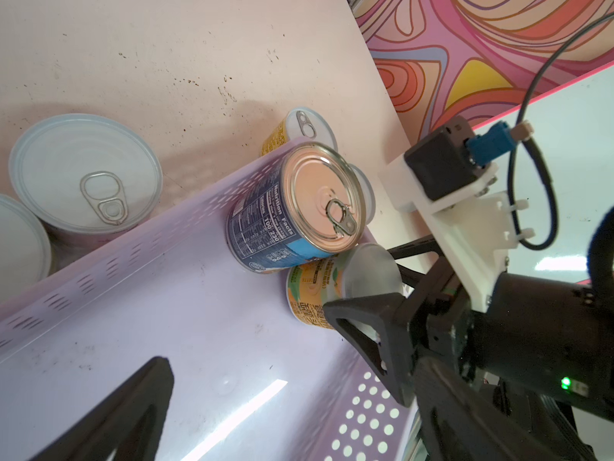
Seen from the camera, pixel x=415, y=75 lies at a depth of 60.7 centimeters.
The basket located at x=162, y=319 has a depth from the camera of 20.4 centimeters.
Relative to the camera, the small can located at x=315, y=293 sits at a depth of 23.3 centimeters.
